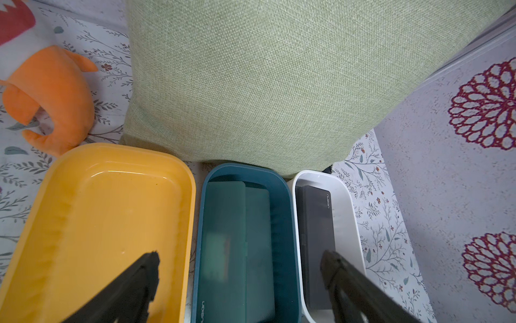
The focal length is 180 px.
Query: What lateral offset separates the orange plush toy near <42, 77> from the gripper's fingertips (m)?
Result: left by 0.250
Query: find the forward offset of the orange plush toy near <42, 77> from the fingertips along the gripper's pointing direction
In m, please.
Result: 0.178
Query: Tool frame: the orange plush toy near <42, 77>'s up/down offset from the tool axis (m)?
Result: up by 0.073
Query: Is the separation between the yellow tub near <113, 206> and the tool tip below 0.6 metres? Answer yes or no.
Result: Yes
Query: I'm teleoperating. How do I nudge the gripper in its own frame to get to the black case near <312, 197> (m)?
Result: right by 0.132; down by 0.134; forward by 0.222
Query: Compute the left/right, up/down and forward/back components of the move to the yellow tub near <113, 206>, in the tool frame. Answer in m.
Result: left by 0.188; down by 0.085; forward by 0.141
